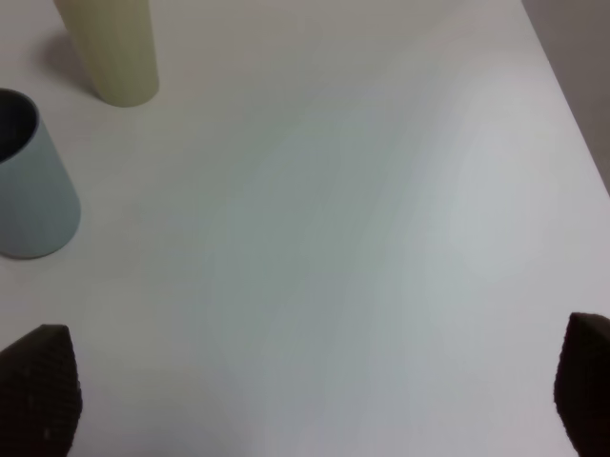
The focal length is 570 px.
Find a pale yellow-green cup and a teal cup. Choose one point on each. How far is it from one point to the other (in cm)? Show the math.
Pale yellow-green cup: pixel (111, 30), depth ~ 37.0 cm
Teal cup: pixel (39, 200), depth ~ 31.2 cm
Difference in the image plane ~ 11.3 cm
Depth difference = 37.0 - 31.2 = 5.8 cm
Total distance = sqrt(difference in the image plane**2 + depth difference**2) = sqrt(11.3**2 + 5.8**2) = 12.7 cm
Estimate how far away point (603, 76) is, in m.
0.594
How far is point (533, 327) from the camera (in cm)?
35.2
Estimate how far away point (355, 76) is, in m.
0.478
